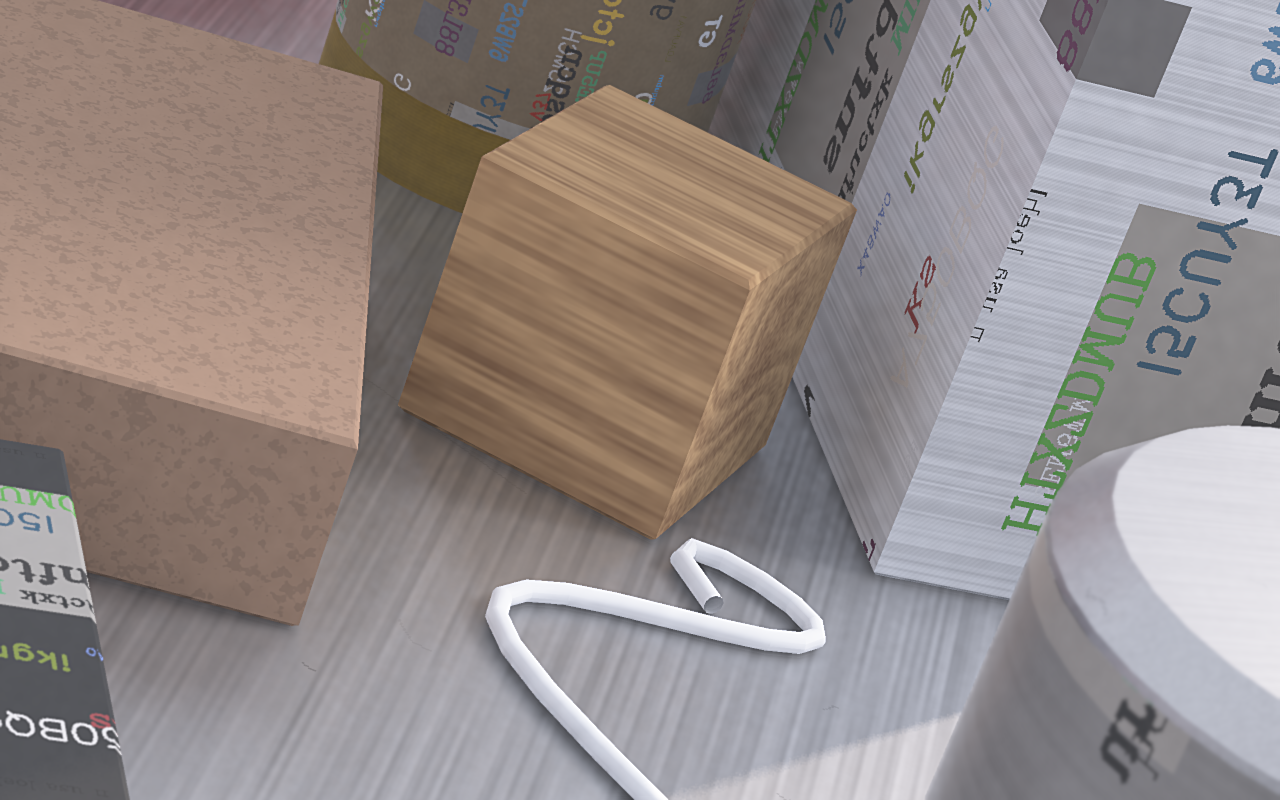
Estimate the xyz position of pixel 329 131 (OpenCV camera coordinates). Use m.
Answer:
(-0.045, -0.039, 0.568)

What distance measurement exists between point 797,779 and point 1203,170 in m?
0.10

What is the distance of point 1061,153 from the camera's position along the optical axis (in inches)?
21.02

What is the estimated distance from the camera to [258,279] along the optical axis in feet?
1.70

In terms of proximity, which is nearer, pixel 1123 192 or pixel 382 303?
pixel 1123 192

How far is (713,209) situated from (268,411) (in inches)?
3.55

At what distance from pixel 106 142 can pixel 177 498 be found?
0.234ft

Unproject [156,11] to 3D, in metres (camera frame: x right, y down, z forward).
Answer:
(-0.082, -0.066, 0.660)

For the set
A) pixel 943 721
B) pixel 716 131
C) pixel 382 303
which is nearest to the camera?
pixel 943 721

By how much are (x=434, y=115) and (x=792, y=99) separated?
6.0 cm

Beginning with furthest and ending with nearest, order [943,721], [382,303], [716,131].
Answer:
[716,131], [382,303], [943,721]

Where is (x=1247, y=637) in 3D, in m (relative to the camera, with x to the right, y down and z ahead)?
(0.048, 0.019, 0.306)

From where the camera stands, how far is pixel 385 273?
23.61 inches

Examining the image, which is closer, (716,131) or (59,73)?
(59,73)

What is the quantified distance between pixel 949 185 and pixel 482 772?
0.424ft

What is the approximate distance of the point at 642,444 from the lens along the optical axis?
54.7cm

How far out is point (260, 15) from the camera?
0.67 metres

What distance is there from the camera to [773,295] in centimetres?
54.7

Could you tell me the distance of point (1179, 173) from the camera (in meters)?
0.54

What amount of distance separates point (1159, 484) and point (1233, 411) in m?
0.24

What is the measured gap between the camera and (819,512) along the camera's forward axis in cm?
57.6

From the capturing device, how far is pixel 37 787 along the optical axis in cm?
39.8

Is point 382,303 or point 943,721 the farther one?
point 382,303
